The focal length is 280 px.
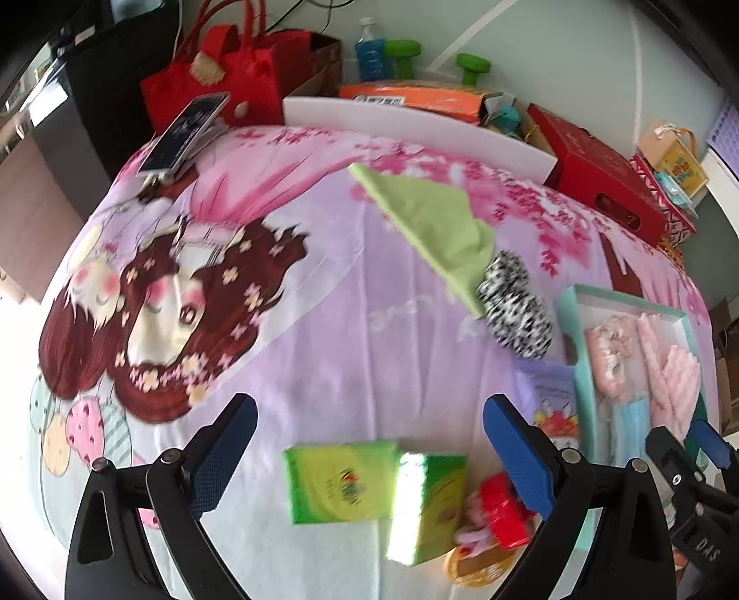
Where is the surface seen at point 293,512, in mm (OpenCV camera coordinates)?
(-41, 107, 126)

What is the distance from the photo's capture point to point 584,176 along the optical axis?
13.28 inches

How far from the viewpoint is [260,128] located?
12.73 inches

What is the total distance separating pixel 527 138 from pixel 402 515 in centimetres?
56.8

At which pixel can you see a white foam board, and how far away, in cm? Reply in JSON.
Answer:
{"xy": [415, 125], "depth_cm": 31.7}

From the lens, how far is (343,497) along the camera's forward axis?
132 millimetres

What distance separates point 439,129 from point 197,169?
31.9 cm

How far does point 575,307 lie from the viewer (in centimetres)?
19.3

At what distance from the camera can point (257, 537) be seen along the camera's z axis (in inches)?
5.12

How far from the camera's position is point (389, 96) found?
0.327 m

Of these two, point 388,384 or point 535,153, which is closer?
point 388,384

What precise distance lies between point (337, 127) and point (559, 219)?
1.070ft

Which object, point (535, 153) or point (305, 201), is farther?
point (535, 153)

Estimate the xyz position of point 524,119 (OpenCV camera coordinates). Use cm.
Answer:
(31.8, -40.3, 40.5)

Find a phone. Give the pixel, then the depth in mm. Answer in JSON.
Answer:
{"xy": [184, 132], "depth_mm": 258}

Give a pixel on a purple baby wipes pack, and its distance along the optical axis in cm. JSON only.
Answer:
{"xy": [549, 402], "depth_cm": 16.3}

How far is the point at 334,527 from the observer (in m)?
0.139

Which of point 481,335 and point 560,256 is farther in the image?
point 560,256

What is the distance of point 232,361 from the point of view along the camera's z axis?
180 millimetres

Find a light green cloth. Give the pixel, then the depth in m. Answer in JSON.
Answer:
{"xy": [429, 217], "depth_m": 0.254}

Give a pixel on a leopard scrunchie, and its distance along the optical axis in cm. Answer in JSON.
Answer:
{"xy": [515, 307], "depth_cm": 17.1}

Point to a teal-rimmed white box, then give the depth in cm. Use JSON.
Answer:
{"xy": [570, 323], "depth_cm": 20.0}
